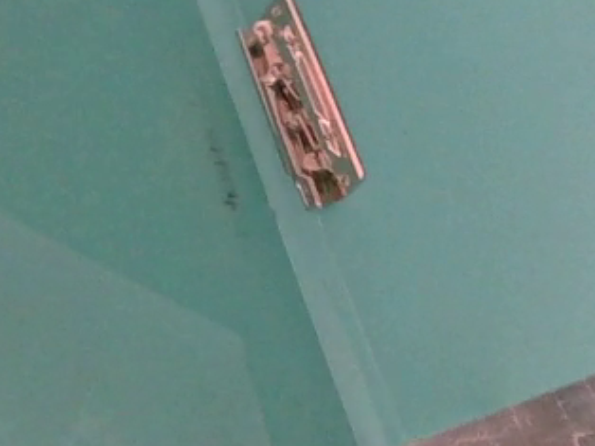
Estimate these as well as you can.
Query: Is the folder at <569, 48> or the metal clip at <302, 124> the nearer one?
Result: the folder
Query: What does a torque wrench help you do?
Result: It helps you tighten a bolt or nut to a specific torque.
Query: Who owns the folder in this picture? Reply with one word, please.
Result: Unknown
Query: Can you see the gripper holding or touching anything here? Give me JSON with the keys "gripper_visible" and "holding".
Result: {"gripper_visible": false, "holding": null}
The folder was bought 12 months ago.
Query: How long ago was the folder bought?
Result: 12 months ago
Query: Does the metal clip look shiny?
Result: Yes, the metal clip looks shiny.
